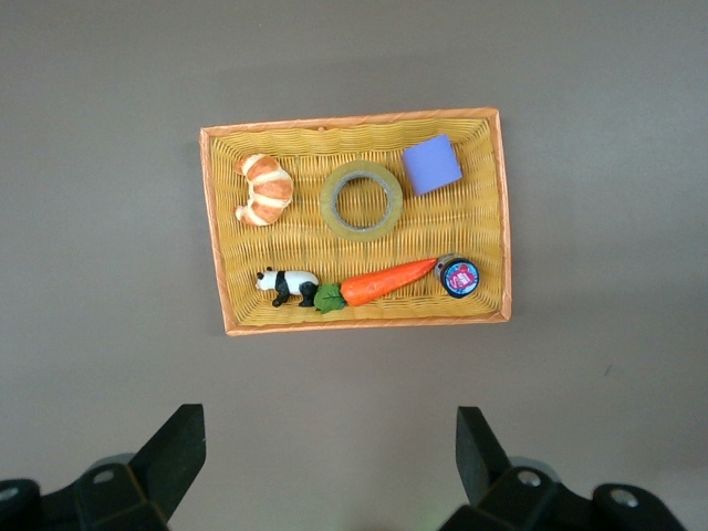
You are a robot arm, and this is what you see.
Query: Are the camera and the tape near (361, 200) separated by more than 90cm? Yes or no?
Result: no
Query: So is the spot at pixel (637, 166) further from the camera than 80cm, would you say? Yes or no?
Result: no
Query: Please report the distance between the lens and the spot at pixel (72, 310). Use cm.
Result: 66
